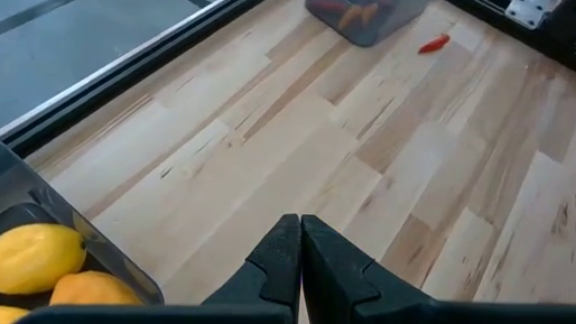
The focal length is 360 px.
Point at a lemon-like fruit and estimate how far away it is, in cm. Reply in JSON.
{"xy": [37, 252], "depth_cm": 25.6}
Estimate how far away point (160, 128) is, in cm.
38.2
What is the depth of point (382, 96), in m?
0.46
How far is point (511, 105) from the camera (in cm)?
48.1
